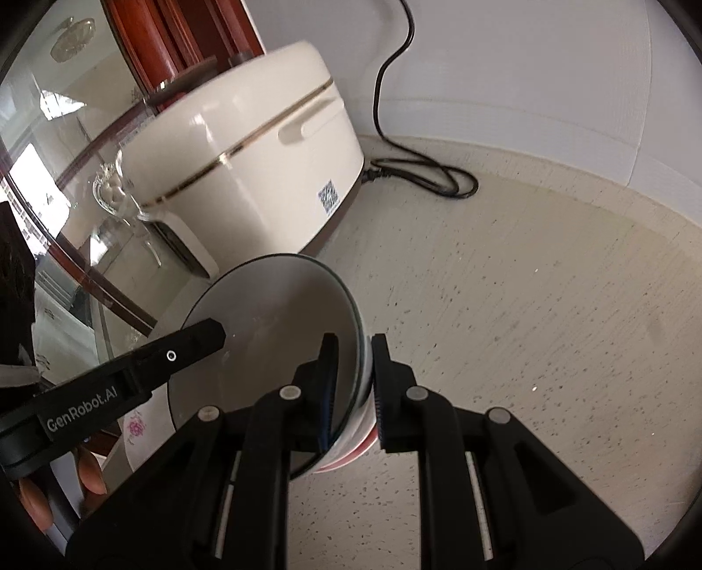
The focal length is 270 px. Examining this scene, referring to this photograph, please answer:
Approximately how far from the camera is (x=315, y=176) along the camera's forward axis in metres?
0.234

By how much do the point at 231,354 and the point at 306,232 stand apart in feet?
0.437

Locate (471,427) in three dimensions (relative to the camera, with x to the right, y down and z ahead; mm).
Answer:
(34, 44, 65)

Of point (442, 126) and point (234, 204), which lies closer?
point (234, 204)

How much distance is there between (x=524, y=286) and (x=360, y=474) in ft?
0.628

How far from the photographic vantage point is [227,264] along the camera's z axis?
0.740ft

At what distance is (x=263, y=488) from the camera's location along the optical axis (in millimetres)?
42

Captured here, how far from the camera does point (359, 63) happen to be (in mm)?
261

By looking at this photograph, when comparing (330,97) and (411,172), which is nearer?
(330,97)

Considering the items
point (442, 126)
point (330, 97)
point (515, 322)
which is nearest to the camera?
point (515, 322)

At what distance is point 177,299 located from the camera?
30.3cm

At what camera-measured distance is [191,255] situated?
0.663ft

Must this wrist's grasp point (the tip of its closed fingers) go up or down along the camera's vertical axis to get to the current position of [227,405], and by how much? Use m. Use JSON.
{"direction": "down", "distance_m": 0.038}

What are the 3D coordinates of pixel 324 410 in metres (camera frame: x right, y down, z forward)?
(-0.009, 0.039, 0.074)

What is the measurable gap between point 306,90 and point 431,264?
194 millimetres

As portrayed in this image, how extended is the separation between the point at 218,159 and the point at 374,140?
0.243 m

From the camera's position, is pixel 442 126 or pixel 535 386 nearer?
pixel 535 386

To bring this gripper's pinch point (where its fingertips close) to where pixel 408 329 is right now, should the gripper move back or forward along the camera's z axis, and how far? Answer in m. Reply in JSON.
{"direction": "forward", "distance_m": 0.075}

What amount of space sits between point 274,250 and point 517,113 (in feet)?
0.935

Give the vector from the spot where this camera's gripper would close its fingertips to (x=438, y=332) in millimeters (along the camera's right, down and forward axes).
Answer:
(62, 4, 66)

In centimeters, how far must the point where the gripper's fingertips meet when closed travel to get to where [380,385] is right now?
4.5

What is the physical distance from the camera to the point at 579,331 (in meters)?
0.156

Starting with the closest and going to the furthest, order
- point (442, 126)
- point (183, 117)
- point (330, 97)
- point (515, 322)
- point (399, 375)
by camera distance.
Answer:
point (399, 375), point (183, 117), point (515, 322), point (330, 97), point (442, 126)

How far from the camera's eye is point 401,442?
6.4cm

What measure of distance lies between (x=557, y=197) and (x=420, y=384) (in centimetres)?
25.9

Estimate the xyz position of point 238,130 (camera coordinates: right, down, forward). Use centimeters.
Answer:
(-8.8, -11.0, 16.7)

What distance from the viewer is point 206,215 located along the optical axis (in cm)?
19.0
